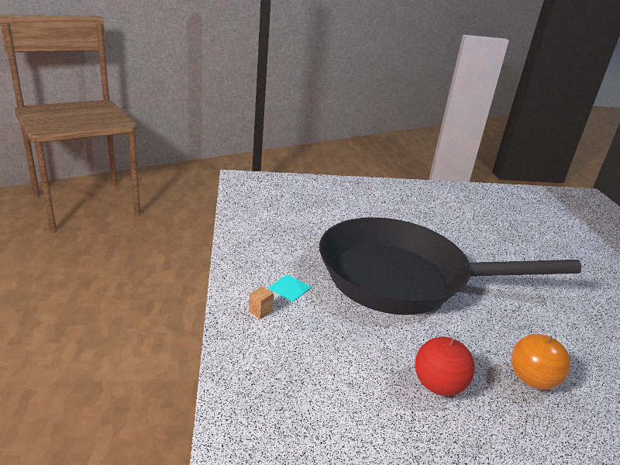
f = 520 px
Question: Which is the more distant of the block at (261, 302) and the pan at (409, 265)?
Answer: pan

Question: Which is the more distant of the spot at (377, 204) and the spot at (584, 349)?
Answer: spot at (377, 204)

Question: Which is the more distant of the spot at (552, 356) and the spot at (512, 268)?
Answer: spot at (512, 268)

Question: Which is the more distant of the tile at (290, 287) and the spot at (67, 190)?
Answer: spot at (67, 190)

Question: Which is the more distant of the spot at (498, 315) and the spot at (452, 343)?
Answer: spot at (498, 315)

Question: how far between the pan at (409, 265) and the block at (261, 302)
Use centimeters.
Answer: 29.0

